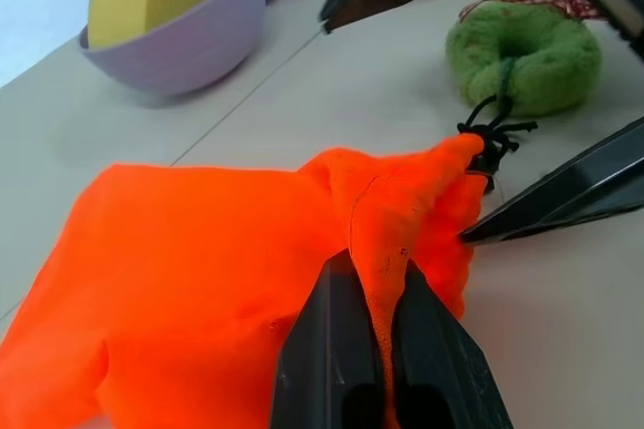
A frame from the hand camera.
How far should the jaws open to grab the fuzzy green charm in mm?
67
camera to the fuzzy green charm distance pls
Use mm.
177
